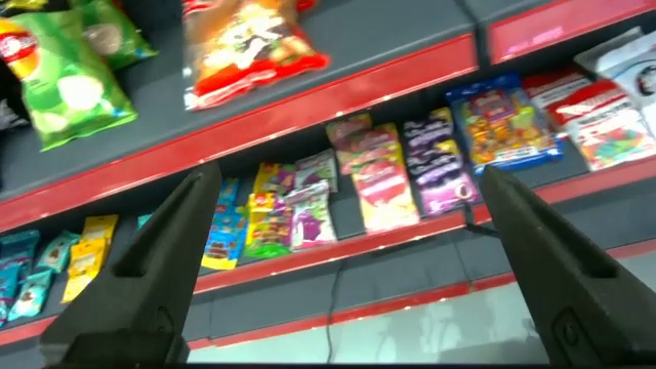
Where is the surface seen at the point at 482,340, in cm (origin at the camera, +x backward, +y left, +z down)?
(-94.8, -43.5, 41.7)

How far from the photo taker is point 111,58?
53.4cm

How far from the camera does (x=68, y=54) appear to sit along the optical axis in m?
0.45

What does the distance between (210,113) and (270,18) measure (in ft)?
0.43

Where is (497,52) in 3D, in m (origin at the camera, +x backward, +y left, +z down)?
(-0.354, -0.179, -0.147)

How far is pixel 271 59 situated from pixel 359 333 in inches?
35.18

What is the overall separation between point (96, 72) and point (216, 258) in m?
0.46

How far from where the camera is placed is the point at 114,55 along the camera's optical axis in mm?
533

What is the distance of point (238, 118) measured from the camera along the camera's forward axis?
0.40 meters

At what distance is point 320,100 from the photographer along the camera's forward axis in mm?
380

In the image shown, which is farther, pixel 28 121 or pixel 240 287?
pixel 240 287

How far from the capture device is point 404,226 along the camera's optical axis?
696mm

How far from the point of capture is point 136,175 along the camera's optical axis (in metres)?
0.45

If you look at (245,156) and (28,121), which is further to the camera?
(245,156)

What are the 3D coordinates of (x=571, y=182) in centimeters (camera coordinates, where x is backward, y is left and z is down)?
(-64.2, -46.6, -1.8)

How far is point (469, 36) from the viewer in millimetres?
345

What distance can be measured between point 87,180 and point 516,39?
21.51 inches

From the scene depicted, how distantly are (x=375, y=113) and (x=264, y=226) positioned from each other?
37.6 centimetres

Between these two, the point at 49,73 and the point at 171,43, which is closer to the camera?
the point at 49,73

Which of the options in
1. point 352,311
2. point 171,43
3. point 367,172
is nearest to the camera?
point 171,43

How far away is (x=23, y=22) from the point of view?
428 mm

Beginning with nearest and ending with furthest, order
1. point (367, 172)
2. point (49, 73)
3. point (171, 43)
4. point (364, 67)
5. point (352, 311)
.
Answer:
point (364, 67)
point (49, 73)
point (171, 43)
point (367, 172)
point (352, 311)

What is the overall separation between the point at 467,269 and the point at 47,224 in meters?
1.26
